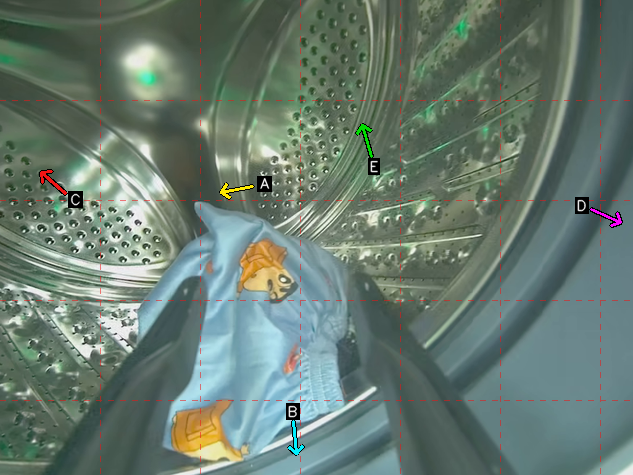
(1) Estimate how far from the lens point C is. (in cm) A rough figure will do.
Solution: 34
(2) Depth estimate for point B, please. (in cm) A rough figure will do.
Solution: 19
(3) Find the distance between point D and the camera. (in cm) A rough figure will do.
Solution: 12
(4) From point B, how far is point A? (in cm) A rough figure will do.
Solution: 29
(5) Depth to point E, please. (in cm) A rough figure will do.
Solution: 43
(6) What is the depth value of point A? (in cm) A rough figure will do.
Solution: 41
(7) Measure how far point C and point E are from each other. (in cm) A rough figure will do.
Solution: 36
